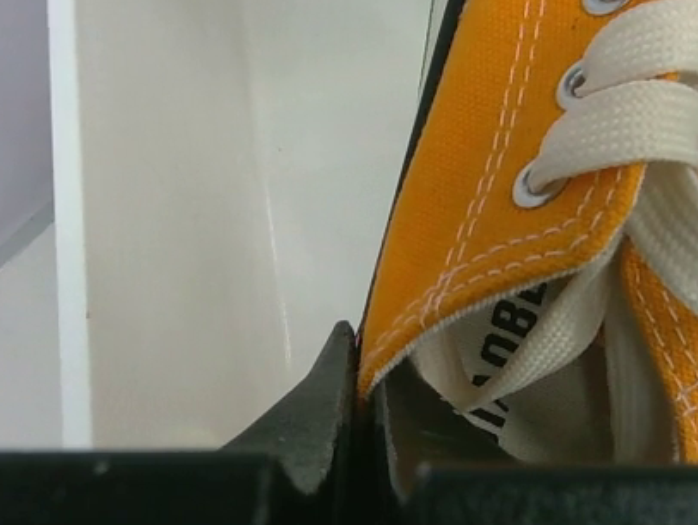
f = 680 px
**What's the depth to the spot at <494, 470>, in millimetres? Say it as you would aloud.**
Thirty-four millimetres.

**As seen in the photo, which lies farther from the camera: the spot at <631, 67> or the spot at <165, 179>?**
The spot at <165, 179>.

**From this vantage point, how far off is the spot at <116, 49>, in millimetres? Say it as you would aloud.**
Two hundred fourteen millimetres.

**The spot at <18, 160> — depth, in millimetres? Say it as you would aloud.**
Six hundred fifty-six millimetres.

